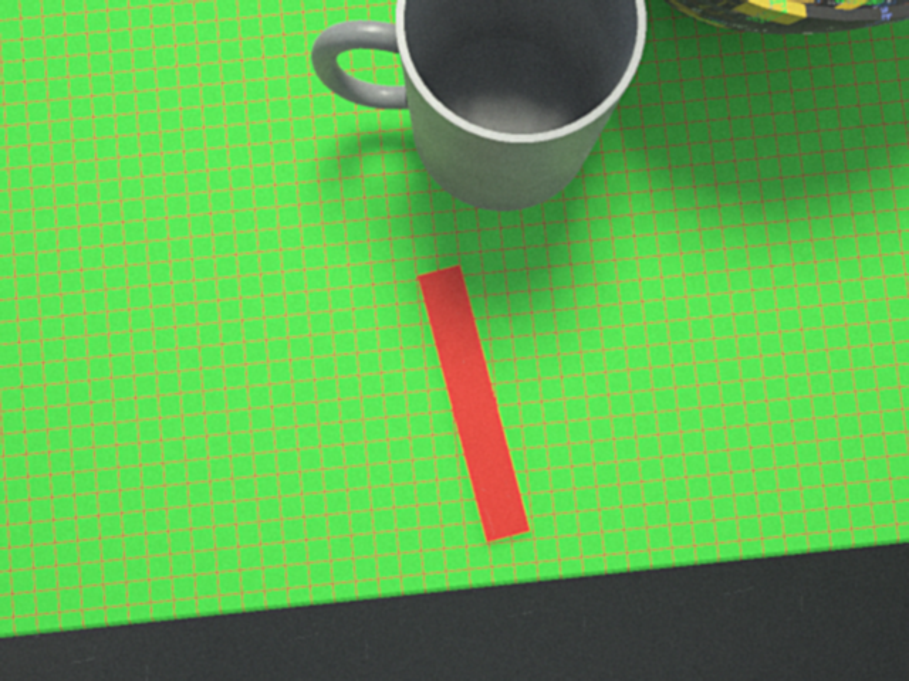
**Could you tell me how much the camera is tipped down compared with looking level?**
85 degrees.

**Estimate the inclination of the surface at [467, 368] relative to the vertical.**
90 degrees.

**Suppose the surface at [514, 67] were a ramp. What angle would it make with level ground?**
0 degrees.

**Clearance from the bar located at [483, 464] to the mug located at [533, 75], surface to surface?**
27 millimeters.

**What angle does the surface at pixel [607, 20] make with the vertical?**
0 degrees.

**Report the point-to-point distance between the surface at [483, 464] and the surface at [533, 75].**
176 millimeters.

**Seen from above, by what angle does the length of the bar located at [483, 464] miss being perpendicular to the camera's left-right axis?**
17 degrees.

